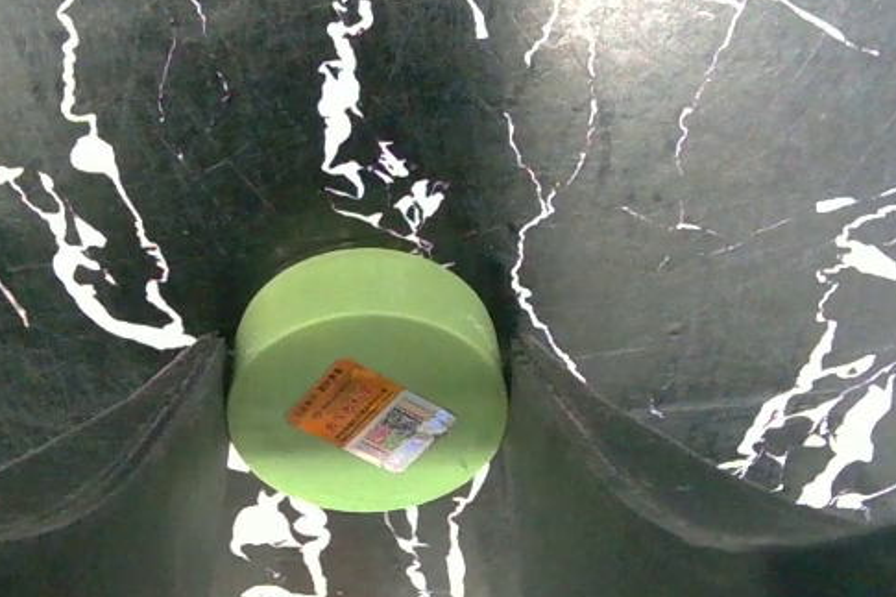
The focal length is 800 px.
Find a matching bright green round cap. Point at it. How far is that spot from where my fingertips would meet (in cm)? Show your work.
Where the fingertips would meet: at (369, 355), depth ~ 14.9 cm
Matching bright green round cap: at (370, 307), depth ~ 12.5 cm
Ahead = object depth - fingertip depth = 12.5 - 14.9 = -2.4 cm
Right of the fingertips ~ 0.0 cm
Down from the fingertips ~ -1.0 cm
Total distance = sqrt(ahead**2 + right**2 + down**2) = sqrt((-2.4)**2 + 0.0**2 + (-1.0)**2) = 2.6 cm
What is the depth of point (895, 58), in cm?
12.3
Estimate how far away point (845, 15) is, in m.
0.119
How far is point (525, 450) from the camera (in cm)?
11.8
